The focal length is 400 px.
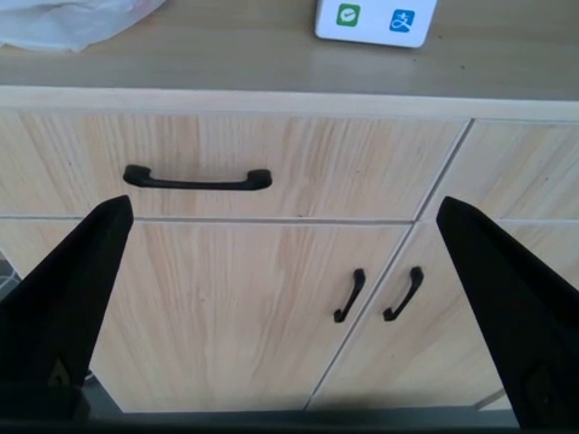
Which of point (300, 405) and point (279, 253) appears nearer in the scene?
point (279, 253)

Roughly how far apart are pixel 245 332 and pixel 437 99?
0.421 meters

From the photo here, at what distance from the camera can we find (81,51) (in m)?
0.291

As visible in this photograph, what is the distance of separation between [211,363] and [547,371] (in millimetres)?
669

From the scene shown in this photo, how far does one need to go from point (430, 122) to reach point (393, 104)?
0.110ft

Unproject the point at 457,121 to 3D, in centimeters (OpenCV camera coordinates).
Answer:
(12.4, -7.1, 30.9)

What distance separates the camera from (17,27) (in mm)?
269

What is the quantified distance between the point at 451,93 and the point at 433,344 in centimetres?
49.5

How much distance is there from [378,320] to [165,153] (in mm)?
404

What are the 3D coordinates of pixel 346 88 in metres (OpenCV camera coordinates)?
(0.041, -0.091, 0.292)

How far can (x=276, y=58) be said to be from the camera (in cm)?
31.1

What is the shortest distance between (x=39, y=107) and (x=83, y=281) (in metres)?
0.233

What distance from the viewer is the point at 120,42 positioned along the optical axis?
30.4 cm

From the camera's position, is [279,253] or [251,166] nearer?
[251,166]

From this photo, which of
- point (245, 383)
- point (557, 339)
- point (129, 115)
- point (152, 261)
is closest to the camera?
point (557, 339)

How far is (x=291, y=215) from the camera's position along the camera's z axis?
0.378 meters

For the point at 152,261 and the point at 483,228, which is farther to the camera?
the point at 152,261

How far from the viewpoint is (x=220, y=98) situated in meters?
0.276

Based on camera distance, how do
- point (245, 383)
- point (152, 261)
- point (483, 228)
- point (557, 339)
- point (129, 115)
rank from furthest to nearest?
point (245, 383) > point (152, 261) > point (129, 115) > point (483, 228) > point (557, 339)

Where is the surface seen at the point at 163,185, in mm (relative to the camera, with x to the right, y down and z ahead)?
(-99, -25, 312)

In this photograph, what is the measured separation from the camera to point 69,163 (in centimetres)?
30.5

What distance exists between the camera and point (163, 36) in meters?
0.316

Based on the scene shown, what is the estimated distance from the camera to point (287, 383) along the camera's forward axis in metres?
0.798
